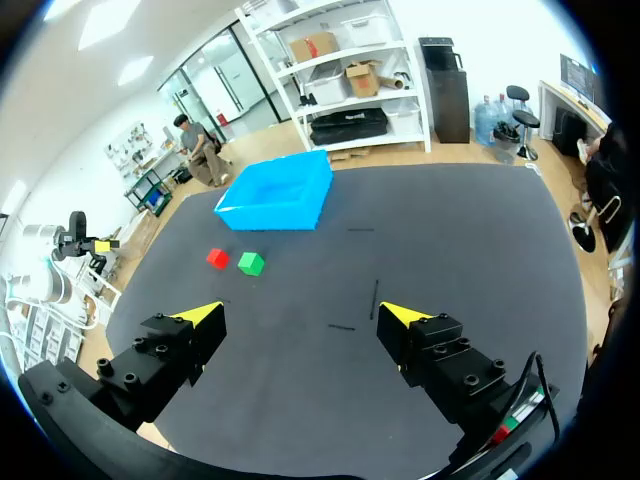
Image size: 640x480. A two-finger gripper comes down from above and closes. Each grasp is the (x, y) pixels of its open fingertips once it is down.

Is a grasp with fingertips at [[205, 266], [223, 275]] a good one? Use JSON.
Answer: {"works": false, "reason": "slips"}

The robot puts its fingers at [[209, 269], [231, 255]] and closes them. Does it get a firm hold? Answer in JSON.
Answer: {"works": true}

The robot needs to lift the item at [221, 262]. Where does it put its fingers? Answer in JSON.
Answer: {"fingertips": [[209, 270], [232, 253]]}

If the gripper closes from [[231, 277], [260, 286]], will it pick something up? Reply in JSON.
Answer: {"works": false, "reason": "misses"}

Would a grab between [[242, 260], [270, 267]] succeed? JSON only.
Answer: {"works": true}

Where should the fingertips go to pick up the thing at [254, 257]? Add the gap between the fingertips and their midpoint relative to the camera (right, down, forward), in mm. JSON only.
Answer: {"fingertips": [[236, 280], [271, 250]], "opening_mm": 87, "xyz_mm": [-100, 59, 375]}

